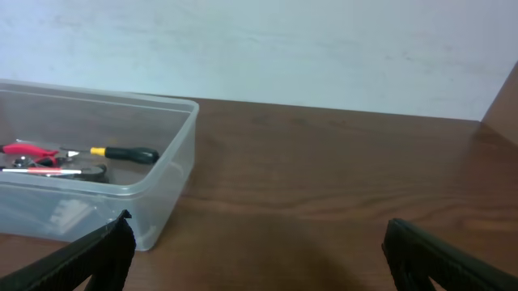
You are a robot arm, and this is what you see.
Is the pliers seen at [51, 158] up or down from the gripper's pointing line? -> down
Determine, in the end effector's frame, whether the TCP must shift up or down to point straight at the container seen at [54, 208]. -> down
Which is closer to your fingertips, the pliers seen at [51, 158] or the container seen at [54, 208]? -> the container
